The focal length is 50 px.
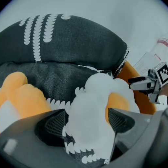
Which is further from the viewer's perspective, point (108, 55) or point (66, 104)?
point (108, 55)

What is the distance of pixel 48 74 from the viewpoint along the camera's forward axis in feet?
0.592

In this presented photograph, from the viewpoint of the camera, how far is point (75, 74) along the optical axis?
0.221 m

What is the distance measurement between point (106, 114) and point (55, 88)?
0.186 metres

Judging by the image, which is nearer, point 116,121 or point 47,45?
point 116,121

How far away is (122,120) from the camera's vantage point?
42mm

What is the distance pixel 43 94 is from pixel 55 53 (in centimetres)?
21.2

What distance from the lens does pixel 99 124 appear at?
101mm

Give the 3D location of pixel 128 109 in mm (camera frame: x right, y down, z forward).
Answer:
(180, 104, 144)

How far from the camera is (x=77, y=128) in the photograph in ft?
0.290

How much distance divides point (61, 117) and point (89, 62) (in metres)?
0.300

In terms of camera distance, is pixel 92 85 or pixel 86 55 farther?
pixel 86 55

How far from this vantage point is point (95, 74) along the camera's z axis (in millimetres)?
199

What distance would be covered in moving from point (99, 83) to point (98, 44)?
0.229 m

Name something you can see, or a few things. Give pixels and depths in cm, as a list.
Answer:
- white petal (89, 111): 11.2 cm

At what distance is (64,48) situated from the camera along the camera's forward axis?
0.704ft

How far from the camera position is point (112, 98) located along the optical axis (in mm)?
158

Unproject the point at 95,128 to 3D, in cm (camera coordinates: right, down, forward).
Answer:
(2.6, 10.8, 9.2)
